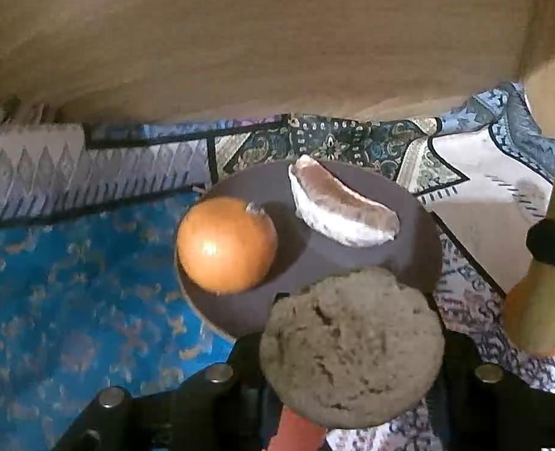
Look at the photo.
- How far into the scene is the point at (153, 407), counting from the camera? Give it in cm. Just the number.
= 7.5
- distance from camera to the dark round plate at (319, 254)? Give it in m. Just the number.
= 0.277
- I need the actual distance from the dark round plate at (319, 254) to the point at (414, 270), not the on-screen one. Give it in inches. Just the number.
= 2.8
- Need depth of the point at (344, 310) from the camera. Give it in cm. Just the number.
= 8.4
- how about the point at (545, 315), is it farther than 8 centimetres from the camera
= yep
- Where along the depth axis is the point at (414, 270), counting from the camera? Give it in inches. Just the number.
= 9.9
